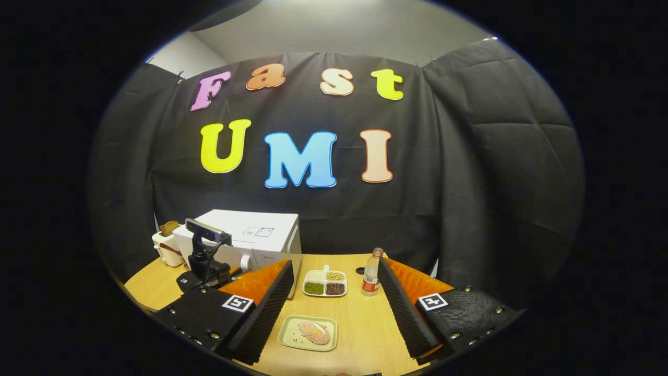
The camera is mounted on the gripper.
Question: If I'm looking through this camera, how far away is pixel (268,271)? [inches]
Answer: 4.6 in from the camera.

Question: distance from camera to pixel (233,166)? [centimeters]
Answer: Close to 64.1 cm.

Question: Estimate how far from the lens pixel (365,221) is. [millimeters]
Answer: 733 mm, roughly.

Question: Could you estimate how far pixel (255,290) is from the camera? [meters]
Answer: That's 0.086 m.

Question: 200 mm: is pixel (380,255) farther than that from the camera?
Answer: yes

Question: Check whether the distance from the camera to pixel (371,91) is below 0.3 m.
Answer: no

